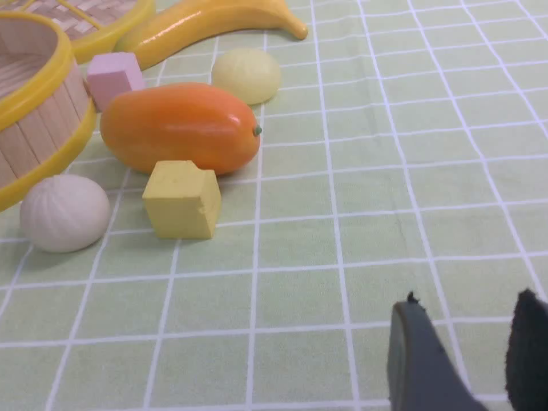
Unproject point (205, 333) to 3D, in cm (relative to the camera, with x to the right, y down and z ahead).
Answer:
(-3.5, 6.5, 26.3)

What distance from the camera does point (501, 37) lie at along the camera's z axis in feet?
1.433

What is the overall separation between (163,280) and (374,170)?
150mm

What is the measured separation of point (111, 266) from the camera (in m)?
0.306

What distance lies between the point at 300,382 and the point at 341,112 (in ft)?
0.721

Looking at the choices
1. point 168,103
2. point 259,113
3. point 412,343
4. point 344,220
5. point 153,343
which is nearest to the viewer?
point 412,343

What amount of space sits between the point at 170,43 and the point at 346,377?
0.365m

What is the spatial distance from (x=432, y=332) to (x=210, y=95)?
260mm

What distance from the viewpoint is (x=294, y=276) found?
0.282 meters

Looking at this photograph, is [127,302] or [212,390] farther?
[127,302]

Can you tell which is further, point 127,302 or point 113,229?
point 113,229

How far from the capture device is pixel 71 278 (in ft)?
0.994

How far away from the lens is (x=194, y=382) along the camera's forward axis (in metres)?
0.244

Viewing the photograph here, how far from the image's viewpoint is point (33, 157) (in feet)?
1.174

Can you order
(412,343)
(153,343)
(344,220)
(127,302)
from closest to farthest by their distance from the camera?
(412,343) → (153,343) → (127,302) → (344,220)

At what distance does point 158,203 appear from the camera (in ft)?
0.973

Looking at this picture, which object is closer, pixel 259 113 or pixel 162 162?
pixel 162 162

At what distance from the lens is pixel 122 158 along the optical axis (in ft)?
1.162

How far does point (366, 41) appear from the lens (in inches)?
18.36

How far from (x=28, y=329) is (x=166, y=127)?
142 mm

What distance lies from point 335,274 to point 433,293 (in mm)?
50

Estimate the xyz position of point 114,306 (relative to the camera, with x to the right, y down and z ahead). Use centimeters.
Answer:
(-8.8, 5.6, 28.3)

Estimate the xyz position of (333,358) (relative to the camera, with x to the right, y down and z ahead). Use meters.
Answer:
(0.028, 0.072, 0.243)
